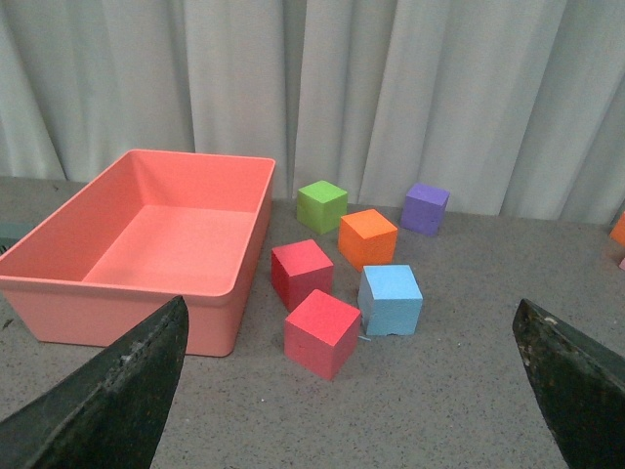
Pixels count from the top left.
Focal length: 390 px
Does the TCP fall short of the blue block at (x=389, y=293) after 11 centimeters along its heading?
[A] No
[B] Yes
B
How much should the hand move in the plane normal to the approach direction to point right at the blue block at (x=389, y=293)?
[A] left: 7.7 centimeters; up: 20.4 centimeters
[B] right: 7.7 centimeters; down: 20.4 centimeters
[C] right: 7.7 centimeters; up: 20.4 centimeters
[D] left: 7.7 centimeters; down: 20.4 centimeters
B
